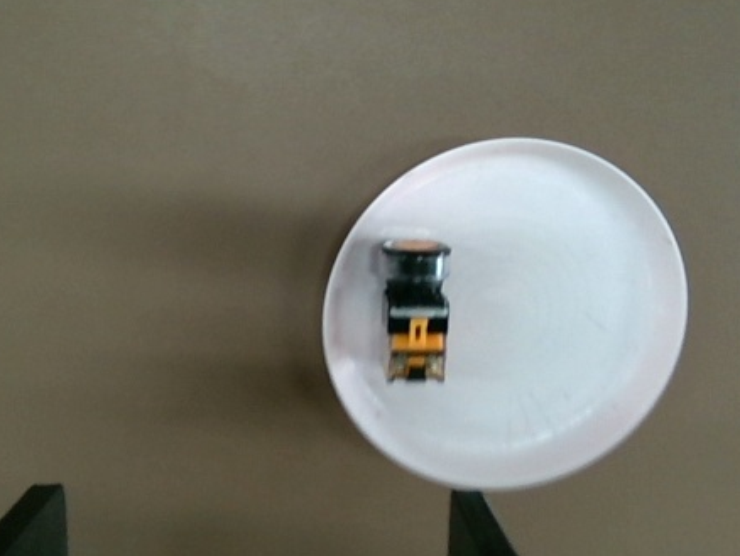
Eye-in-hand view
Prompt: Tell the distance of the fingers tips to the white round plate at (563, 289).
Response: Around 0.23 m, I'd say.

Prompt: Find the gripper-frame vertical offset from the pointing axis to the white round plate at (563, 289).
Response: Move 0.03 m up.

